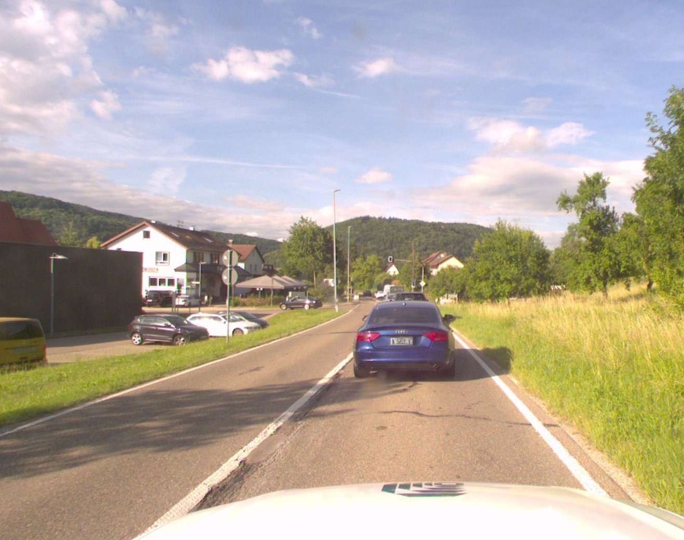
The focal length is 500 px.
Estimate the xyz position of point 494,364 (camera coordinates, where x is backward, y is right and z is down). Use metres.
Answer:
(-10.23, 3.28, 1.99)

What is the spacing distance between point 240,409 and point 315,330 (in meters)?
15.1

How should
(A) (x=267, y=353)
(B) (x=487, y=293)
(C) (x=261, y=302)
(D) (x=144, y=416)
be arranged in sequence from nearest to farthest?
(D) (x=144, y=416)
(A) (x=267, y=353)
(B) (x=487, y=293)
(C) (x=261, y=302)

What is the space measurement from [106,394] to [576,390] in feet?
23.4

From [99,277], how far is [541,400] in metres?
37.9

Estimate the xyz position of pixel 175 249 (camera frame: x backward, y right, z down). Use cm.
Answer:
(-6620, -1983, -238)

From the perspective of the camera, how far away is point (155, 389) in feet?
28.4

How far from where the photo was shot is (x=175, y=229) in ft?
242

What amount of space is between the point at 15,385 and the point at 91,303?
2845 cm

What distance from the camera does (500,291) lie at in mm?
33265

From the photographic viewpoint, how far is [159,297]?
6097 centimetres

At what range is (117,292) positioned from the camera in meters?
40.3

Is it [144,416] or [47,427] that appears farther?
[144,416]

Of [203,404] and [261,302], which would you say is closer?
[203,404]

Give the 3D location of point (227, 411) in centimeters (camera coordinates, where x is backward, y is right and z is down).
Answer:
(-677, -142, 183)

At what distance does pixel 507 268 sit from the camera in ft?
115

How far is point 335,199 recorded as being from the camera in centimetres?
4349

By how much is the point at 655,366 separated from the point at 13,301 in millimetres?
35545

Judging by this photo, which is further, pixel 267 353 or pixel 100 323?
pixel 100 323

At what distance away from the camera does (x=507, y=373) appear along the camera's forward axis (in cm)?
905

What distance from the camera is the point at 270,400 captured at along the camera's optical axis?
736 cm

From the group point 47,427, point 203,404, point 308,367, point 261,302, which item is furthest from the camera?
point 261,302

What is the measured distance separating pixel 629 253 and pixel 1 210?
87909 millimetres
